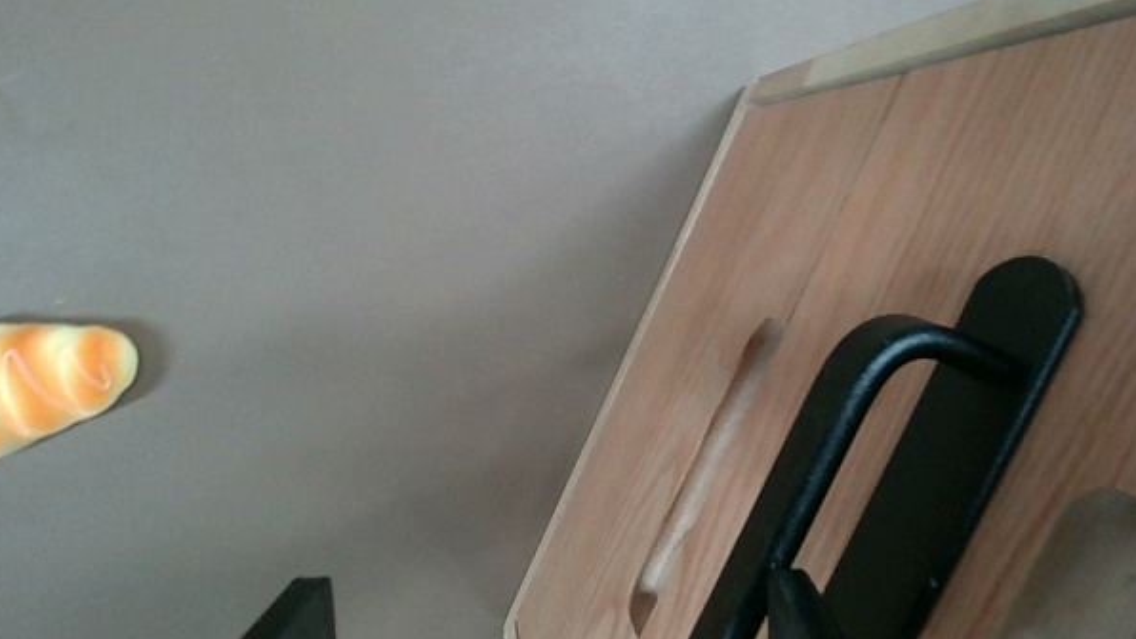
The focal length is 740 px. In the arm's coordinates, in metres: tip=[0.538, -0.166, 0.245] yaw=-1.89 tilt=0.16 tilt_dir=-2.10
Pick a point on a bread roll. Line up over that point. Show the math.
Bread roll: pixel (44, 382)
Going straight down, the gripper lands at: (506, 331)
Error right in the image ≈ -0.205 m
Error up in the image ≈ -0.008 m
Image right, in the arm's axes = (cos(yaw), sin(yaw)) = (cos(-1.89), sin(-1.89)) = (-0.314, -0.949)
Image up, in the arm's axes = (-sin(yaw), cos(yaw)) = (0.949, -0.314)
Move = error right * image right + error up * image up = -0.205 * (-0.314, -0.949) + (-0.008) * (0.949, -0.314) = (0.057, 0.197) m
Target = tip + move = (0.538, -0.166) + (0.057, 0.197) = (0.595, 0.031) m
Distance to move = sqrt(0.057^2 + 0.197^2) = 0.205 m
Already lined up (within 0.02 m)? 0.205 >= 0.02, so no
